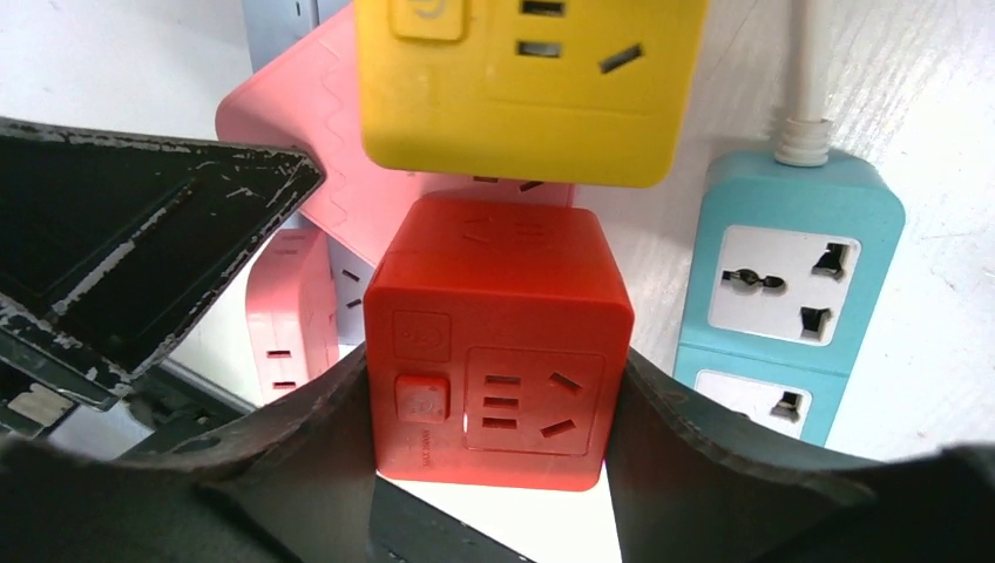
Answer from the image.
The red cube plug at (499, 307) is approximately 0.057 meters in width.
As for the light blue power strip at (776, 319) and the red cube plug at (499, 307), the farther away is the light blue power strip.
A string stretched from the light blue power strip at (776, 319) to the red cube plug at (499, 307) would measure 0.089 meters.
